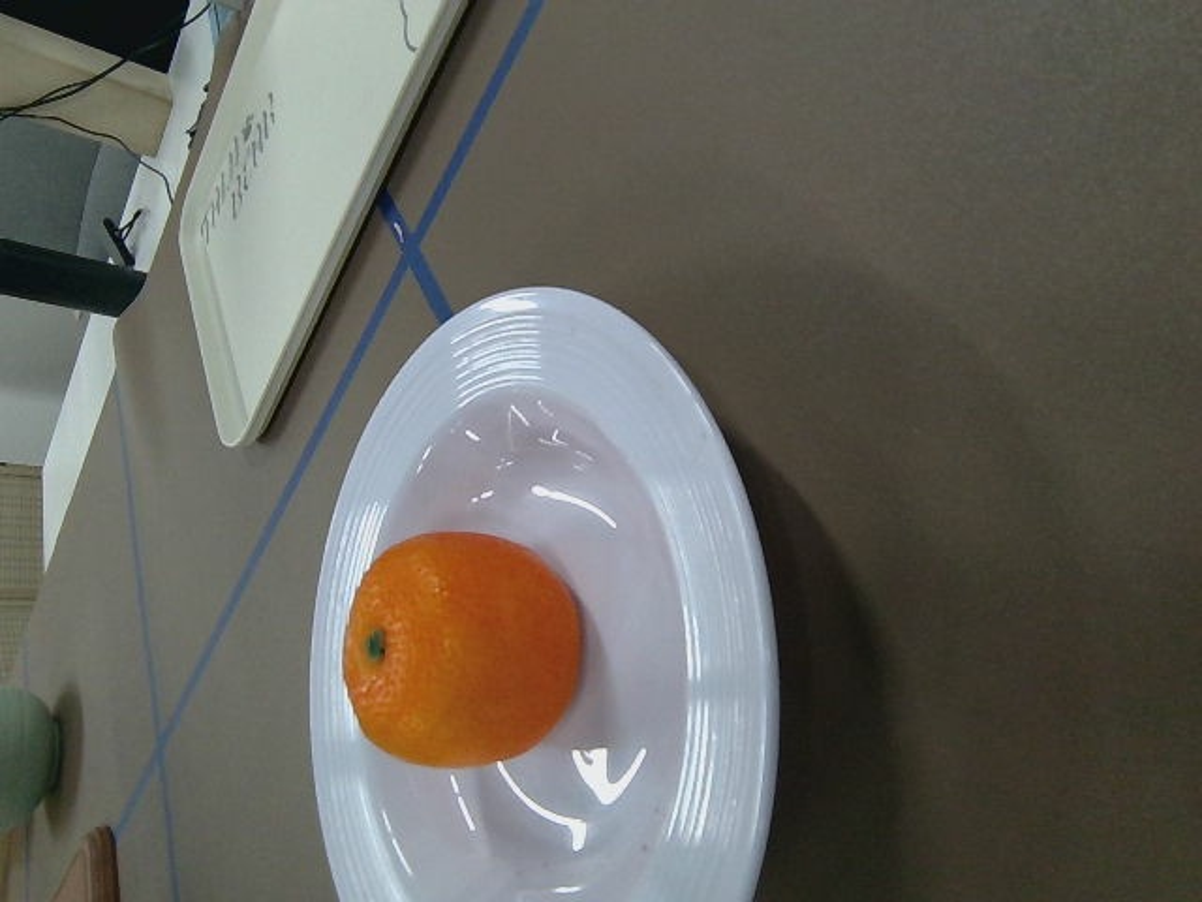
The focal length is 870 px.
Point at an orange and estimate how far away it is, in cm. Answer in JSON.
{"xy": [461, 649], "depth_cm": 23.1}
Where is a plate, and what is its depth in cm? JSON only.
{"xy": [539, 423], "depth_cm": 26.4}
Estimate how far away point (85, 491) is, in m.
0.84
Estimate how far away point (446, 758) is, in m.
0.24
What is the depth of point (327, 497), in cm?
43.0
